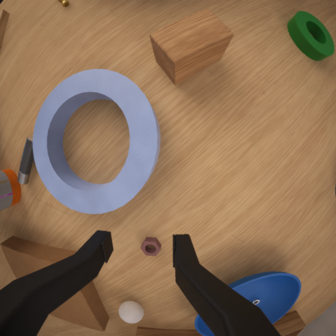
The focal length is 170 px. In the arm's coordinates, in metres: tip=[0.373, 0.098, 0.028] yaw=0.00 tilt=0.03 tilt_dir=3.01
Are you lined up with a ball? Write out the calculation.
Ball: at (131, 312)
Spot straight below the gripper: (152, 211)
Error right in the image ~ -0.027 m
Error up in the image ~ -0.120 m
Image right, in the arm's axes = (cos(yaw), sin(yaw)) = (cos(0.00), sin(0.00)) = (1.000, 0.000)
Image up, in the arm's axes = (-sin(yaw), cos(yaw)) = (0.000, 1.000)
Move = error right * image right + error up * image up = -0.027 * (1.000, 0.000) + (-0.120) * (0.000, 1.000) = (-0.027, -0.120) m
Target = tip + move = (0.373, 0.098) + (-0.027, -0.120) = (0.346, -0.022) m
Distance to move = sqrt((-0.027)**2 + (-0.120)**2) = 0.123 m
Lined up (within 0.02 m)? 0.123 >= 0.02, so no
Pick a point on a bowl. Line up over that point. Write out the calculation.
Bowl: at (268, 293)
Spot straight below the gripper: (152, 211)
Error right in the image ~ 0.144 m
Error up in the image ~ -0.124 m
Image right, in the arm's axes = (cos(yaw), sin(yaw)) = (cos(0.00), sin(0.00)) = (1.000, 0.000)
Image up, in the arm's axes = (-sin(yaw), cos(yaw)) = (0.000, 1.000)
Move = error right * image right + error up * image up = 0.144 * (1.000, 0.000) + (-0.124) * (0.000, 1.000) = (0.144, -0.124) m
Target = tip + move = (0.373, 0.098) + (0.144, -0.124) = (0.517, -0.026) m
Distance to move = sqrt(0.144**2 + (-0.124)**2) = 0.190 m
Lined up already (within 0.02 m)? 0.190 >= 0.02, so no
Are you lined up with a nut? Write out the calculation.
Nut: at (149, 249)
Spot straight below the gripper: (152, 211)
Error right in the image ~ -0.004 m
Error up in the image ~ -0.039 m
Image right, in the arm's axes = (cos(yaw), sin(yaw)) = (cos(0.00), sin(0.00)) = (1.000, 0.000)
Image up, in the arm's axes = (-sin(yaw), cos(yaw)) = (0.000, 1.000)
Move = error right * image right + error up * image up = -0.004 * (1.000, 0.000) + (-0.039) * (0.000, 1.000) = (-0.004, -0.039) m
Target = tip + move = (0.373, 0.098) + (-0.004, -0.039) = (0.369, 0.059) m
Distance to move = sqrt((-0.004)**2 + (-0.039)**2) = 0.039 m
Lined up (within 0.02 m)? 0.039 >= 0.02, so no
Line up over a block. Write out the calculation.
Block: at (190, 45)
Spot straight below the gripper: (152, 211)
Error right in the image ~ 0.028 m
Error up in the image ~ 0.121 m
Image right, in the arm's axes = (cos(yaw), sin(yaw)) = (cos(0.00), sin(0.00)) = (1.000, 0.000)
Image up, in the arm's axes = (-sin(yaw), cos(yaw)) = (0.000, 1.000)
Move = error right * image right + error up * image up = 0.028 * (1.000, 0.000) + 0.121 * (0.000, 1.000) = (0.028, 0.121) m
Target = tip + move = (0.373, 0.098) + (0.028, 0.121) = (0.401, 0.219) m
Distance to move = sqrt(0.028**2 + 0.121**2) = 0.124 m
Lined up already (within 0.02 m)? 0.124 >= 0.02, so no
